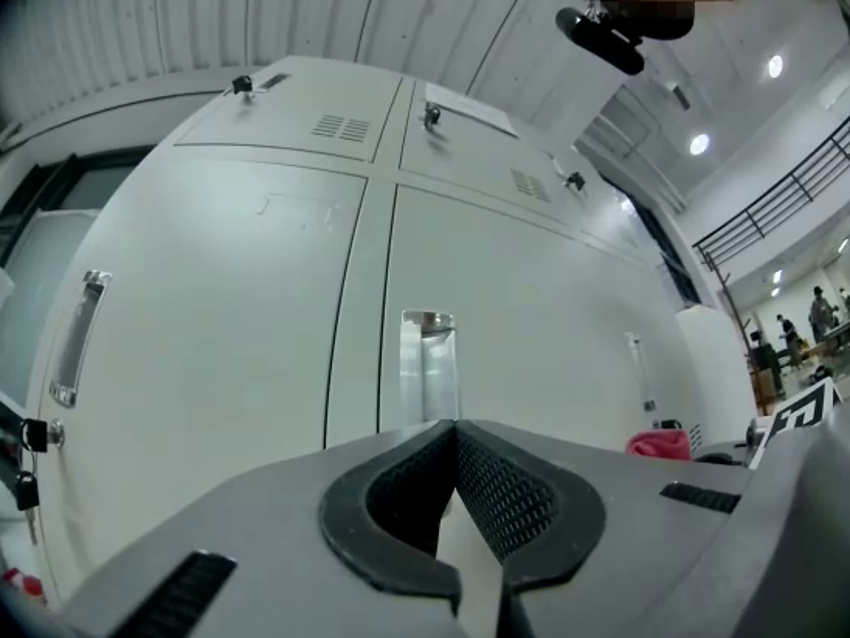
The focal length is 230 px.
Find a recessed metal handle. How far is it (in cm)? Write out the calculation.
Pixel: (427, 362)
Endpoints: (400, 368), (457, 365)
Apparent size = √((457 - 400)² + (368 - 365)²) = 57 px
Physical size ≈ 4.1 cm
Depth = focal length · physical size / apparent size = 230 · 4.1 / 57 = 16.5 cm
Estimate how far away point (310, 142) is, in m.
0.215
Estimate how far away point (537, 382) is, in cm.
18.6
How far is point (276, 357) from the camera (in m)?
0.124
